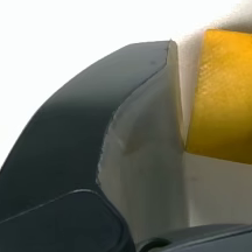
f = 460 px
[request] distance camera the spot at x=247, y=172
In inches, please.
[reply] It's about 7.1in away.
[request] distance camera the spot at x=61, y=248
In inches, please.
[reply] It's about 2.7in away.
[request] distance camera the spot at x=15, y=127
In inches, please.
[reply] It's about 7.9in away.
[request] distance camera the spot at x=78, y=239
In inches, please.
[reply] It's about 2.8in away.
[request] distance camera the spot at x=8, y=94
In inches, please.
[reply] It's about 7.8in away.
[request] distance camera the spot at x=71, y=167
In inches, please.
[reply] It's about 3.2in away.
